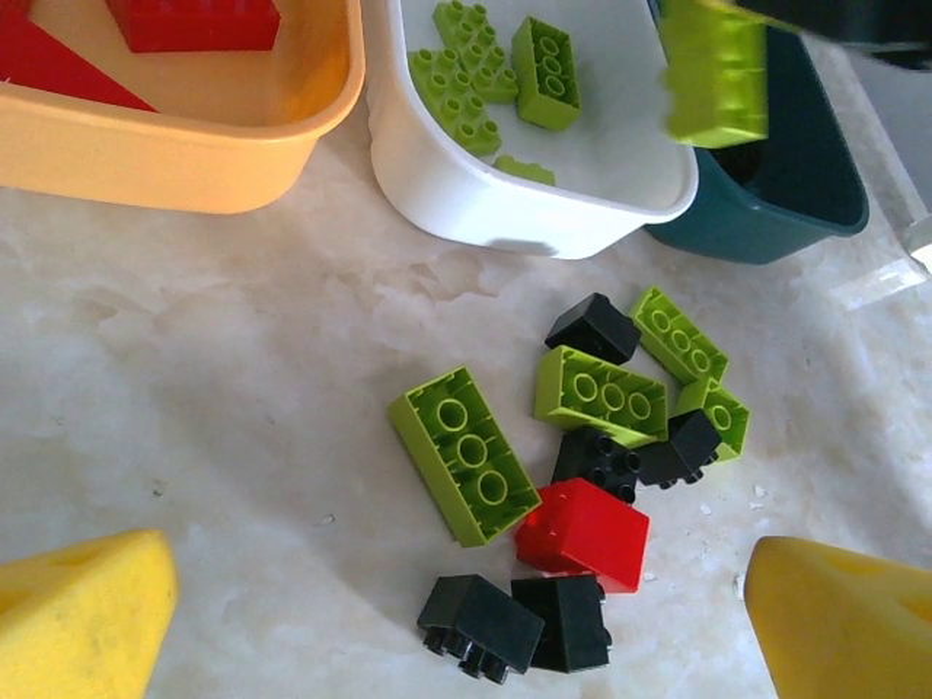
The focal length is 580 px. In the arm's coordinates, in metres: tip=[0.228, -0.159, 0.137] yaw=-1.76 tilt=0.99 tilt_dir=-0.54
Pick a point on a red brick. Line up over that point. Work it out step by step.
Red brick: at (583, 535)
Where the gripper would land: (285, 595)
Offset right in the picture ≈ 0.102 m
Offset up in the picture ≈ 0.024 m
Picture right, in the arm's axes = (cos(yaw), sin(yaw)) = (cos(-1.76), sin(-1.76)) = (-0.188, -0.982)
Picture up, in the arm's axes = (-sin(yaw), cos(yaw)) = (0.982, -0.188)
Move = offset right × picture right + offset up × picture up = 0.102 × (-0.188, -0.982) + 0.024 × (0.982, -0.188) = (0.004, -0.105) m
New position = tip + move = (0.228, -0.159) + (0.004, -0.105) = (0.232, -0.264) m
Distance to move = √(0.004² + (-0.105)²) = 0.105 m
Lined up before the move (within 0.02 m)? 0.105 ≥ 0.02, so no
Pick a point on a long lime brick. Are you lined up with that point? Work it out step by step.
Long lime brick: at (466, 455)
Where the gripper would land: (285, 595)
Offset right in the picture ≈ 0.061 m
Offset up in the picture ≈ 0.054 m
Picture right, in the arm's axes = (cos(yaw), sin(yaw)) = (cos(-1.76), sin(-1.76)) = (-0.188, -0.982)
Picture up, in the arm's axes = (-sin(yaw), cos(yaw)) = (0.982, -0.188)
Move = offset right × picture right + offset up × picture up = 0.061 × (-0.188, -0.982) + 0.054 × (0.982, -0.188) = (0.042, -0.070) m
New position = tip + move = (0.228, -0.159) + (0.042, -0.070) = (0.270, -0.229) m
Distance to move = √(0.042² + (-0.070)²) = 0.082 m
Lined up (within 0.02 m)? 0.082 ≥ 0.02, so no
